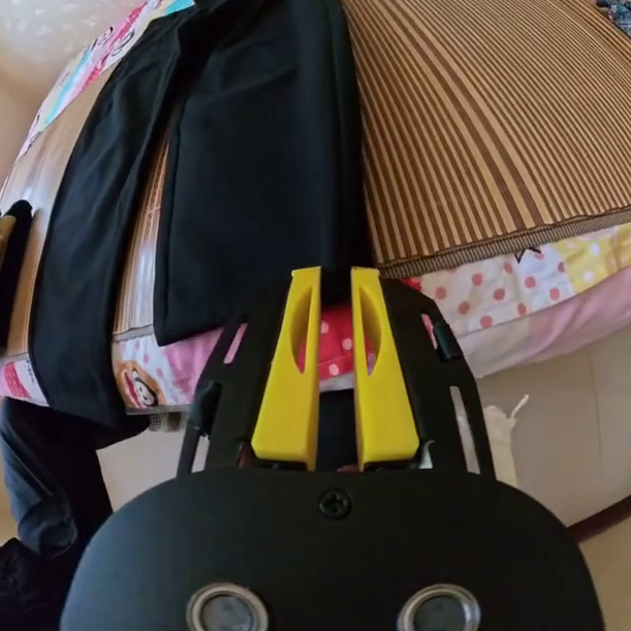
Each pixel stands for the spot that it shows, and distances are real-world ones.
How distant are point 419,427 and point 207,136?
33.3 cm

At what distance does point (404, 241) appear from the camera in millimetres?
188

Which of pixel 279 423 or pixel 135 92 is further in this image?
pixel 135 92

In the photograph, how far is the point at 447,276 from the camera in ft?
0.581

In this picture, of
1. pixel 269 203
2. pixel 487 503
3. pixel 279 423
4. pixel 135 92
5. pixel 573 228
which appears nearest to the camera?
pixel 487 503

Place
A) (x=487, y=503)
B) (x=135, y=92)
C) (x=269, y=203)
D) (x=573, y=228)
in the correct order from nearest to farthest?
(x=487, y=503)
(x=573, y=228)
(x=269, y=203)
(x=135, y=92)

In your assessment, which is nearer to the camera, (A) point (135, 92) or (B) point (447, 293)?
(B) point (447, 293)

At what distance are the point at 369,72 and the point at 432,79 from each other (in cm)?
6.6

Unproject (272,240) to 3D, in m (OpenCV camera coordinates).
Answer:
(-0.033, -0.056, 0.212)

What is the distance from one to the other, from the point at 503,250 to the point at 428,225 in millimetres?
55

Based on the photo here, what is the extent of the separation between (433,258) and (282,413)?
0.152 metres

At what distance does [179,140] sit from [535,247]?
0.383 m

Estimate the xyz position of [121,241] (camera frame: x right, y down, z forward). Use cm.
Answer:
(-22.4, -7.8, 28.3)

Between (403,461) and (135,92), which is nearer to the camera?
(403,461)

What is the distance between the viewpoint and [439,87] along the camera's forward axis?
0.200 meters

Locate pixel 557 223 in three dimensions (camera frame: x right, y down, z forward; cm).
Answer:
(16.9, -6.0, 15.1)

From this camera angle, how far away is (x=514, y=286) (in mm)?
162

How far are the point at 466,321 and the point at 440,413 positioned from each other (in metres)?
0.128

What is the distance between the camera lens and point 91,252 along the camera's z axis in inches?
12.05

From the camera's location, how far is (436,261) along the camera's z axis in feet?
0.585

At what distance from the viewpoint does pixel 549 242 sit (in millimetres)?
154

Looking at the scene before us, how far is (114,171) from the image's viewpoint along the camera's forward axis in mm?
322

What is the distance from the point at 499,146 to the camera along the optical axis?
6.87 inches
